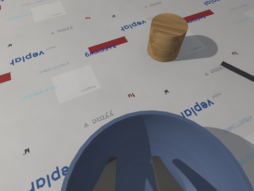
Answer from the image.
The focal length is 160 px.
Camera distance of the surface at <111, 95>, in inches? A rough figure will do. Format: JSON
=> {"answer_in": 7}
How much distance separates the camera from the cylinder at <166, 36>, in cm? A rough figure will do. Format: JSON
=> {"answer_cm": 18}
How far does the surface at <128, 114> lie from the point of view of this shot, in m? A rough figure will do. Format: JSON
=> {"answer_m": 0.12}
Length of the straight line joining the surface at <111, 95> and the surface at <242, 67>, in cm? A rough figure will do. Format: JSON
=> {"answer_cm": 17}
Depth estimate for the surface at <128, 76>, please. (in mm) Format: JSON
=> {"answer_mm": 200}
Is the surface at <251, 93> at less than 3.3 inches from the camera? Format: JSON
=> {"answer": false}
